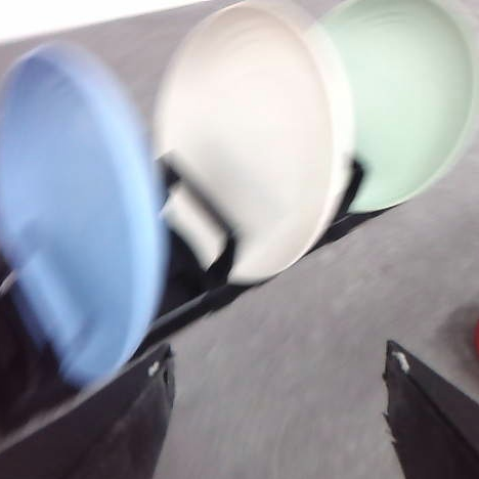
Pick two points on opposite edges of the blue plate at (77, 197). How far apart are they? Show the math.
Real size ≈ 19.2 cm
Edge pixels: (30, 52), (124, 360)
Apparent size = √((124 − 30)² + (360 − 52)²) = 322 px
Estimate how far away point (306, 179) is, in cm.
34.6
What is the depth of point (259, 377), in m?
0.355
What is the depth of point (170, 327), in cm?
36.4
